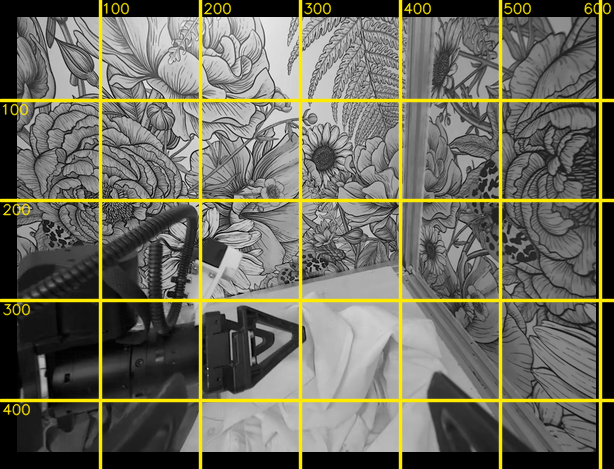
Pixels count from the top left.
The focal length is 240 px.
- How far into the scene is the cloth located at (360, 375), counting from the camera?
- 31.7 cm
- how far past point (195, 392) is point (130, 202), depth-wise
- 14.5 cm
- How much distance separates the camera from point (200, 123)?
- 52.9 cm
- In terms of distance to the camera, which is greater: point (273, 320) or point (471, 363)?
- point (471, 363)
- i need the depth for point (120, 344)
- 19.3 cm
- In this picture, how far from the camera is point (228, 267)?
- 27.5 cm
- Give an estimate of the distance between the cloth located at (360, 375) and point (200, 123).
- 53.9 cm
